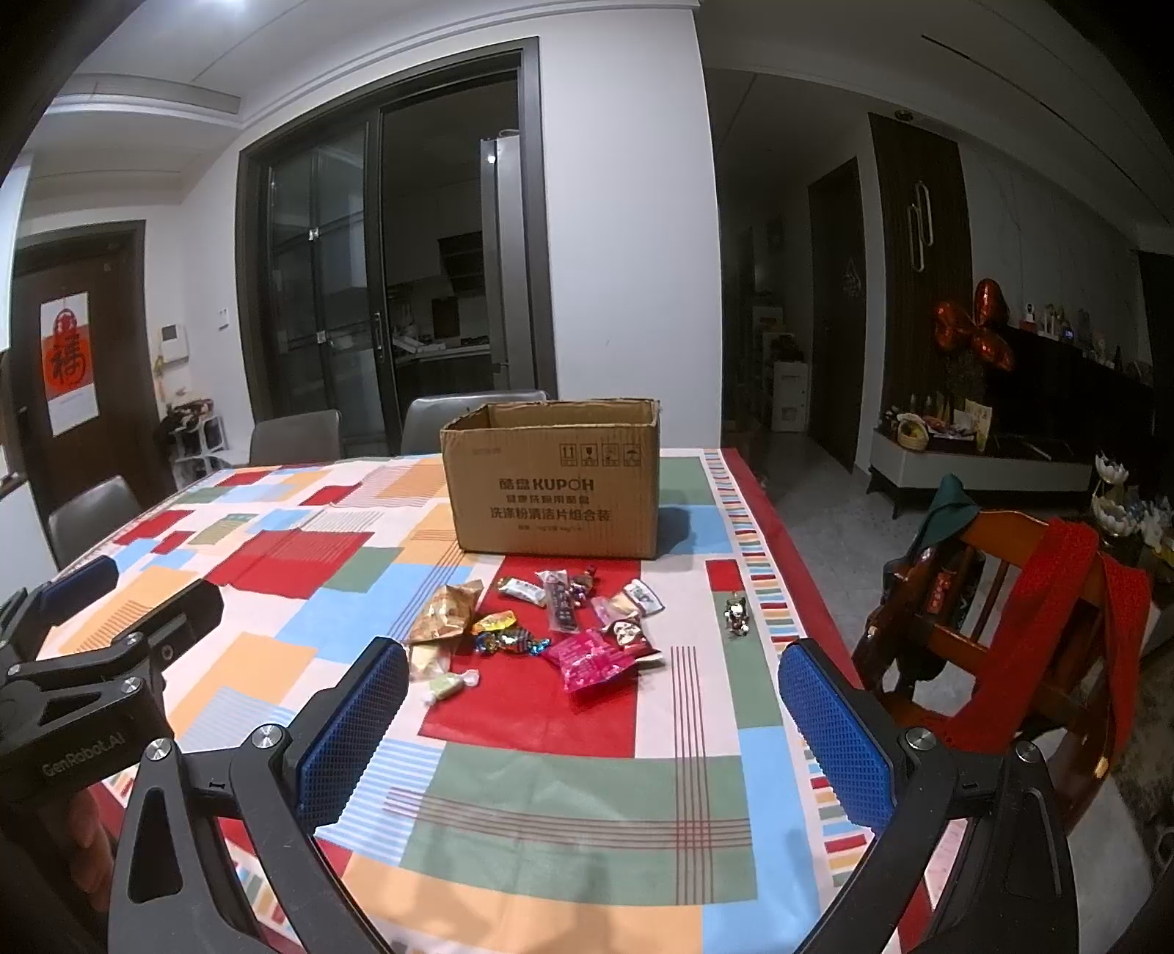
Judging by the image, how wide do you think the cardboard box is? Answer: 0.229 m, roughly.
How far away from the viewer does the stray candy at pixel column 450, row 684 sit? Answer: I'd say 0.320 m.
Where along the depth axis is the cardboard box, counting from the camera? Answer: About 0.463 m from the camera.
